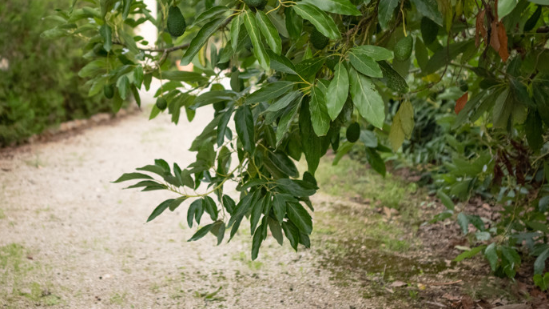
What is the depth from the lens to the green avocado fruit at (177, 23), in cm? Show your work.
Edge pixels: (172, 6), (178, 36)
Physical span parallel to the image plane ≈ 11.2 cm
Apparent span = √((178 − 172)² + (36 − 6)²) = 31 px
Focal length ≈ 610 px
Distance = focal length × physical span / apparent span = 610 × 11.2 / 31 = 220.4 cm
